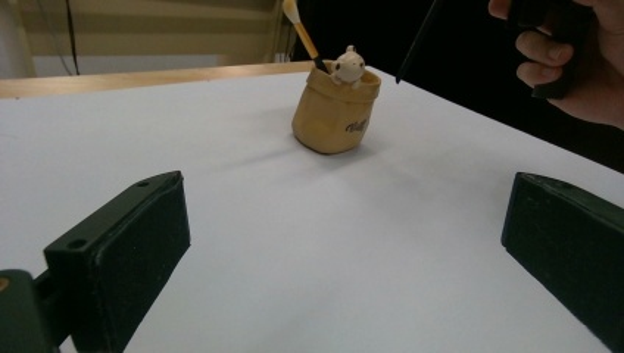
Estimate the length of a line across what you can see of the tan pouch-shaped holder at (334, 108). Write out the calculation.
True size ~ 7.2 cm
Edges: (319, 152), (344, 83)
Apparent size = sqrt((344 - 319)**2 + (152 - 83)**2) = 73 px
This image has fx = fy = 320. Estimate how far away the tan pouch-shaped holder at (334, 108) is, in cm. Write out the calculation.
Distance from the camera = focal length * true size / apparent size = 320 * 7.2 / 73 = 31.6 cm
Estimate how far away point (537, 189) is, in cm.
8.2
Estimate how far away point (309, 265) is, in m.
0.208
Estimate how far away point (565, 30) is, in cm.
25.9
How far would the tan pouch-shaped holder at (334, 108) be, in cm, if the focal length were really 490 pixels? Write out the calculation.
Distance from the camera = focal length * true size / apparent size = 490 * 7.2 / 73 = 48.3 cm
